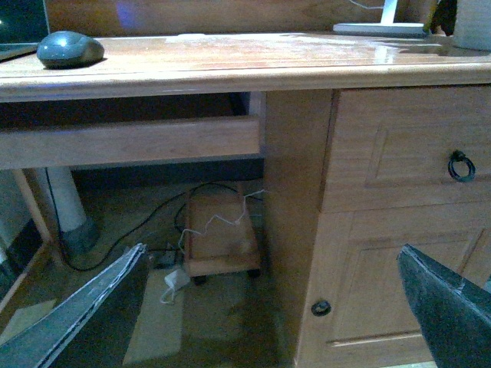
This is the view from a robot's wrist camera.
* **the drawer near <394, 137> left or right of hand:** right
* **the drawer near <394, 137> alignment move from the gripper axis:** right 19.6 cm / down 8.0 cm
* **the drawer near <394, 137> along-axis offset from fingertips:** 32.3 cm
